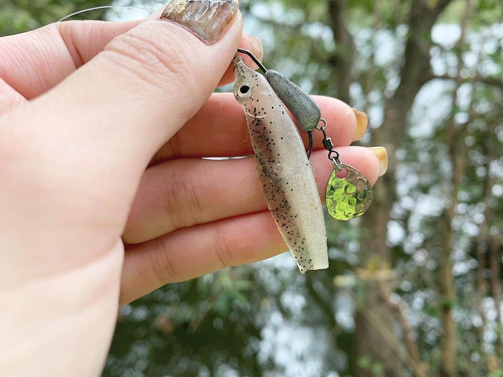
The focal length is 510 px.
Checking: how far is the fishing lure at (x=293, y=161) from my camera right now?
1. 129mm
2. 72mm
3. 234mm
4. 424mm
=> 1
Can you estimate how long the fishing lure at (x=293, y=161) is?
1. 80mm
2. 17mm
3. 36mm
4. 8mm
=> 1
